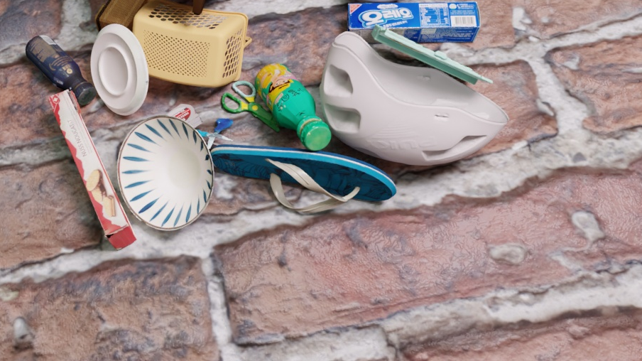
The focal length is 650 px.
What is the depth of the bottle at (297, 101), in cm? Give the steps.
Edge pixels: (264, 66), (322, 149)
Real span across the view ≈ 16.0 cm
Span in the image = sqrt((322 - 264)^2 + (149 - 66)^2) = 101 px
Distance from the camera = focal length * real span / span in the image = 650 * 16.0 / 101 = 103.0 cm
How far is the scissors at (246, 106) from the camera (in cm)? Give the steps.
Edge pixels: (220, 103), (279, 127)
Real span across the view ≈ 11.0 cm
Span in the image = sqrt((279 - 220)^2 + (127 - 103)^2) = 64 px
Distance from the camera = focal length * real span / span in the image = 650 * 11.0 / 64 = 111.7 cm
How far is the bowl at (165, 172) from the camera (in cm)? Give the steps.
Edge pixels: (165, 115), (165, 230)
Real span across the view ≈ 18.1 cm
Span in the image = 230 - 115 = 115 px
Distance from the camera = focal length * real span / span in the image = 650 * 18.1 / 115 = 102.3 cm
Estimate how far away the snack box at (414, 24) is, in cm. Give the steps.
Edge pixels: (348, 21), (479, 21)
Real span across the view ≈ 23.4 cm
Span in the image = 479 - 348 = 131 px
Distance from the camera = focal length * real span / span in the image = 650 * 23.4 / 131 = 116.1 cm
